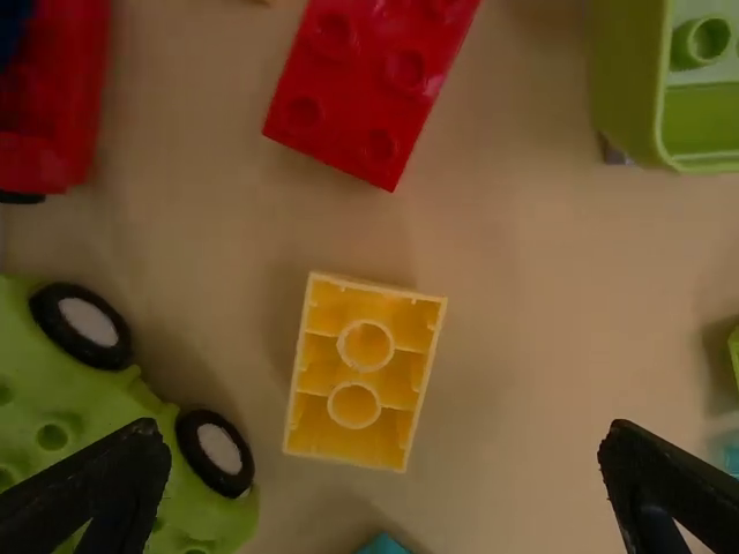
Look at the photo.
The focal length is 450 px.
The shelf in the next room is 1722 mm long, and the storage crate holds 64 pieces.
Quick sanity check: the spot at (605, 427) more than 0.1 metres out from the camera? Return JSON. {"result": true}
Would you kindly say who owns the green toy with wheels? The photo can't tell me that
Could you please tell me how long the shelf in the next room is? The shelf in the next room is 1722 mm long.
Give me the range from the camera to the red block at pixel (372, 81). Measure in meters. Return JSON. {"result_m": 0.095}
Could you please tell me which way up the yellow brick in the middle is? Upside down
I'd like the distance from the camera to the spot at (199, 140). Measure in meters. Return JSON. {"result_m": 0.117}
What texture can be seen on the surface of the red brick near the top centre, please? Raised round studs
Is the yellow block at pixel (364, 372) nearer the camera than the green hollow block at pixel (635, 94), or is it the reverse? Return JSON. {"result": "green hollow block"}
